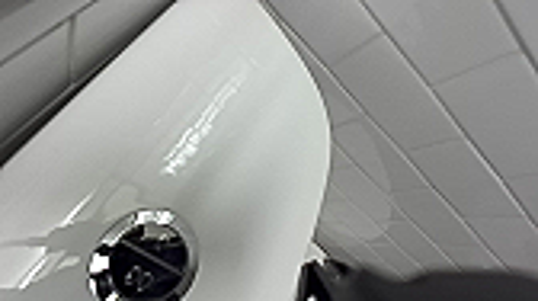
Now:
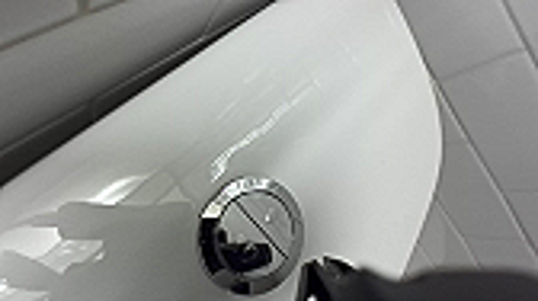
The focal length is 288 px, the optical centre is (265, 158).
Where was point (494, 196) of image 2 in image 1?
[398, 156]
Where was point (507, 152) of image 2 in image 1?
[397, 118]
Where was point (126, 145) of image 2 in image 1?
out of view
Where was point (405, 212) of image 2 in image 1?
[303, 198]
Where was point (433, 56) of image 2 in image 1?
[319, 46]
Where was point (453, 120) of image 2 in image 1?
[349, 98]
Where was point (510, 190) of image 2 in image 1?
[408, 149]
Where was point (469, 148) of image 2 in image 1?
[368, 120]
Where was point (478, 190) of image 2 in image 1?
[386, 153]
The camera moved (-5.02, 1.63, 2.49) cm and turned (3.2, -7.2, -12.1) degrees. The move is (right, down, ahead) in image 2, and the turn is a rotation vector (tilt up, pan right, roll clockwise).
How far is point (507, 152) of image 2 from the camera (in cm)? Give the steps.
Match in image 1: (397, 118)
Lens distortion: small
With the camera's turn undone = (397, 118) rotated by (-3.2, 7.2, 12.1) degrees = (447, 166)
Parallax in x = 447 - 507 = -60 px
Pixels from centre = 447 - 265 = 182 px
Depth = (focal length × move right - pixels from centre × move ahead) / parallax = (288 × (-5.02) - 182 × 2.49) / (-60) = (-1445.76 - 453.18) / (-60) = -1898.94 / (-60) = 31.6 cm
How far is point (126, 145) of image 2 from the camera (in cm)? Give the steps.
Match in image 1: out of view, so can't triangulate
Estimated depth ≈ 13.5 cm
